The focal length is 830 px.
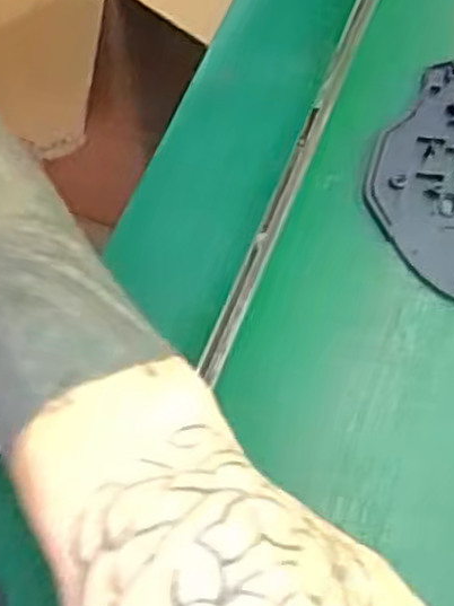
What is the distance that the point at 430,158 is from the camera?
33.3cm

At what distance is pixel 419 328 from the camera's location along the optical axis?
1.008ft

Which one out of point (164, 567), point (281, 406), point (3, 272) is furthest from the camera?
point (281, 406)

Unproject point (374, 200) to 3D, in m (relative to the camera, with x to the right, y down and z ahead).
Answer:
(0.057, -0.040, 0.322)

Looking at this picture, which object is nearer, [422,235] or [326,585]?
[326,585]

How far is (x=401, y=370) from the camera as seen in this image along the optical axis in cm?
30.1

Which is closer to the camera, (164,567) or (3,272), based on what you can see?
(164,567)

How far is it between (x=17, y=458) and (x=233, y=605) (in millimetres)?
61

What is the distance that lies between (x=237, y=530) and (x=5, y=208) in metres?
0.12

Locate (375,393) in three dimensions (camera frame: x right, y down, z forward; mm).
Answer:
(53, 32, 297)

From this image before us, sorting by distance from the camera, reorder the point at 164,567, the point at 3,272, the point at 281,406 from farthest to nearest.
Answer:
the point at 281,406 > the point at 3,272 > the point at 164,567

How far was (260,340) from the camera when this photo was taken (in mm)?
310

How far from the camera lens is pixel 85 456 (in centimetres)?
19.6

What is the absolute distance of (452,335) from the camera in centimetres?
30.7

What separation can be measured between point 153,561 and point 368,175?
0.19 m

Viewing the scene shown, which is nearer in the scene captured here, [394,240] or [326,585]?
[326,585]

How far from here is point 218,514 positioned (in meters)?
0.20

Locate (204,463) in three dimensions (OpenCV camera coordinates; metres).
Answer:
(-0.005, 0.039, 0.204)

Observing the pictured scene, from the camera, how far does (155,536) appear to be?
0.19 metres

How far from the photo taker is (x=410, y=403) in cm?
29.7

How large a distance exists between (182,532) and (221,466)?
0.02 m

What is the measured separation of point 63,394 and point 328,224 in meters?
0.15

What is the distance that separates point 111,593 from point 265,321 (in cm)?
14.4
